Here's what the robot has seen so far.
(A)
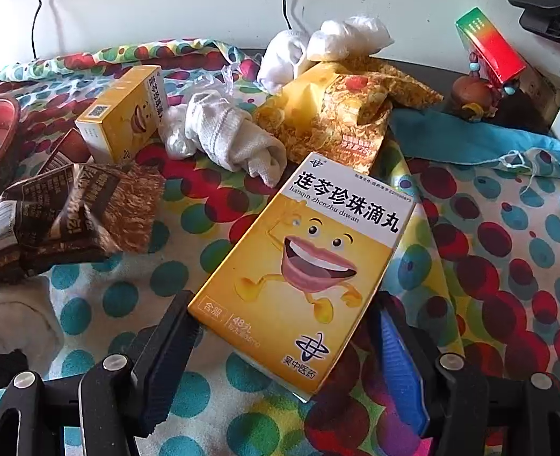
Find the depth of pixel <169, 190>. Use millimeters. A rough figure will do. approx. 227 mm
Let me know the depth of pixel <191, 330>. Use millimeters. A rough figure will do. approx. 107 mm
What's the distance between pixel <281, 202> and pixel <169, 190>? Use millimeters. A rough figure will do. approx. 130 mm
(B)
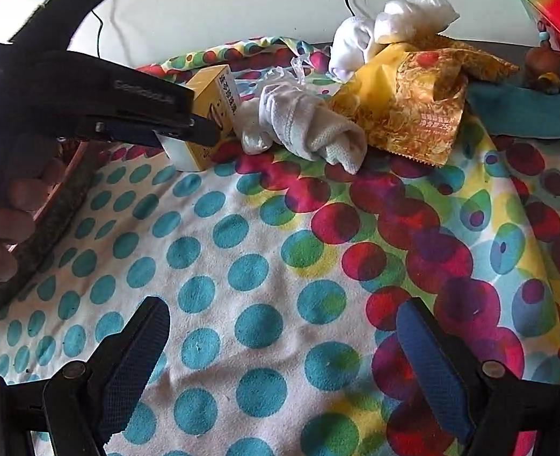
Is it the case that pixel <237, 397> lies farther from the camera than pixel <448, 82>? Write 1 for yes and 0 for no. 0
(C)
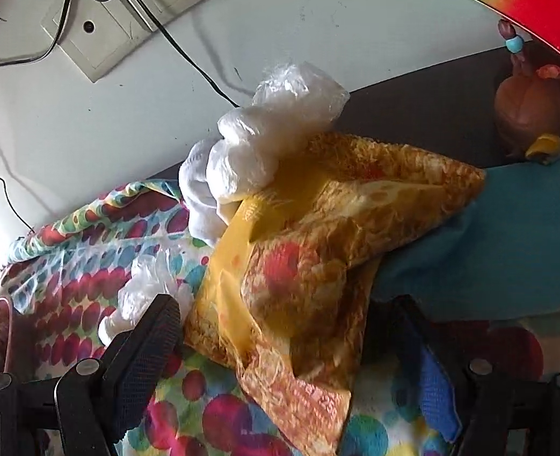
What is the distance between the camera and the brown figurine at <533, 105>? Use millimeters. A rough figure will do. approx. 108 mm
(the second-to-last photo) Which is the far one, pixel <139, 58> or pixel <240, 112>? pixel <139, 58>
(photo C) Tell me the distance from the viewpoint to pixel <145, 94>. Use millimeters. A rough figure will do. approx. 265 mm
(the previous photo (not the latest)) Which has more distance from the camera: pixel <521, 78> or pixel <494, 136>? pixel <521, 78>
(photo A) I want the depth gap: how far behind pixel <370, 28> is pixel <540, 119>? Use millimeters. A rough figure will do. approx. 59 mm
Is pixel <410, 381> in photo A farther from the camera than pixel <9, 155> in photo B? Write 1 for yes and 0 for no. 0
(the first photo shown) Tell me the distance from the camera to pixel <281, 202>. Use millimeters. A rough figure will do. approx. 127 mm
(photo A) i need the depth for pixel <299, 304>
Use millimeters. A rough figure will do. approx. 105 mm
